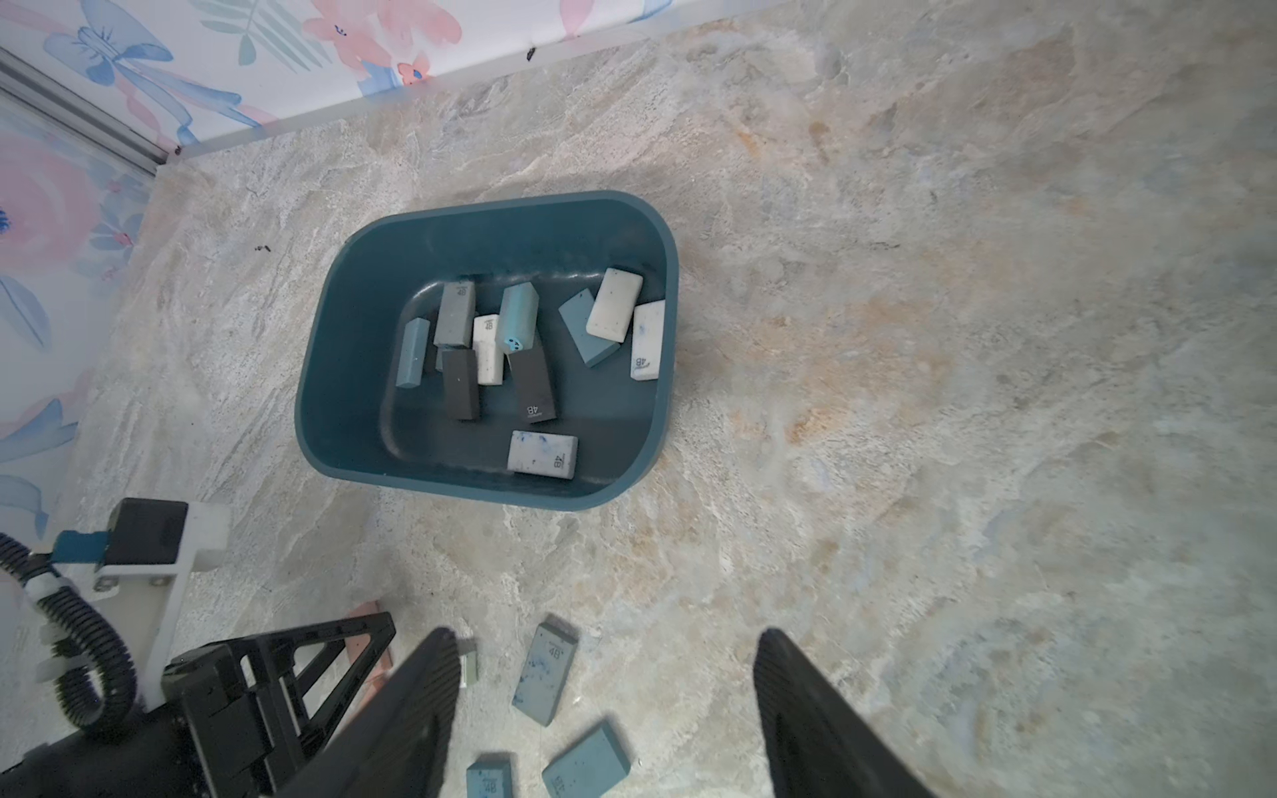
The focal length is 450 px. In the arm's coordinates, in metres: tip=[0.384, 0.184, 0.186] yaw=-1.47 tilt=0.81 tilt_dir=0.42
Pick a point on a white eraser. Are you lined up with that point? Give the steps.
White eraser: at (618, 292)
Where the gripper would land if lowered straight down: (708, 587)
Gap right in the picture ~ -0.044 m
Gap up in the picture ~ 0.164 m
Picture right, in the arm's axes = (cos(yaw), sin(yaw)) = (cos(-1.47), sin(-1.47)) = (0.101, -0.995)
Picture up, in the arm's axes = (-sin(yaw), cos(yaw)) = (0.995, 0.101)
Move = gap right * picture right + gap up * picture up = -0.044 * (0.101, -0.995) + 0.164 * (0.995, 0.101) = (0.159, 0.060) m
Target = tip + move = (0.384, 0.184) + (0.159, 0.060) = (0.543, 0.244) m
Distance to move = sqrt(0.159**2 + 0.060**2) = 0.170 m
Lined up (within 0.02 m)? 0.170 >= 0.02, so no
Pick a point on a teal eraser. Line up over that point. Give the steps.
Teal eraser: at (596, 347)
Where the gripper would land if lowered straight down: (708, 587)
Gap right in the picture ~ -0.061 m
Gap up in the picture ~ 0.134 m
Picture right, in the arm's axes = (cos(yaw), sin(yaw)) = (cos(-1.47), sin(-1.47)) = (0.101, -0.995)
Picture up, in the arm's axes = (-sin(yaw), cos(yaw)) = (0.995, 0.101)
Move = gap right * picture right + gap up * picture up = -0.061 * (0.101, -0.995) + 0.134 * (0.995, 0.101) = (0.127, 0.074) m
Target = tip + move = (0.384, 0.184) + (0.127, 0.074) = (0.511, 0.258) m
Distance to move = sqrt(0.127**2 + 0.074**2) = 0.147 m
Already lined up (within 0.02 m)? 0.147 >= 0.02, so no
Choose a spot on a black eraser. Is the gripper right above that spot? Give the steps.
Black eraser: at (459, 358)
Where the gripper would land if lowered straight down: (708, 587)
Gap right in the picture ~ -0.154 m
Gap up in the picture ~ 0.133 m
Picture right, in the arm's axes = (cos(yaw), sin(yaw)) = (cos(-1.47), sin(-1.47)) = (0.101, -0.995)
Picture up, in the arm's axes = (-sin(yaw), cos(yaw)) = (0.995, 0.101)
Move = gap right * picture right + gap up * picture up = -0.154 * (0.101, -0.995) + 0.133 * (0.995, 0.101) = (0.117, 0.167) m
Target = tip + move = (0.384, 0.184) + (0.117, 0.167) = (0.501, 0.351) m
Distance to move = sqrt(0.117**2 + 0.167**2) = 0.204 m
Lined up (within 0.02 m)? 0.204 >= 0.02, so no
